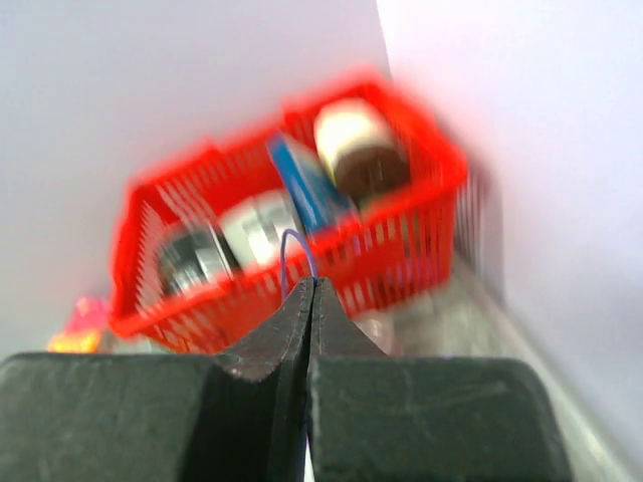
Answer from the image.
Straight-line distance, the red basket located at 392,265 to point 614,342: 10 inches.
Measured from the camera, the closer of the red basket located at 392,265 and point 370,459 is point 370,459.
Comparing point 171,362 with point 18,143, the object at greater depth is point 18,143.
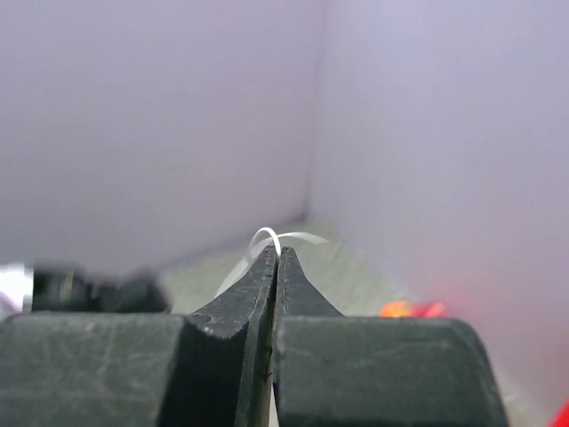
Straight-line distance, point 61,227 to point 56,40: 13 inches.
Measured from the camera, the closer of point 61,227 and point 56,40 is point 56,40.
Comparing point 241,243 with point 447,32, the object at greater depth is point 241,243.
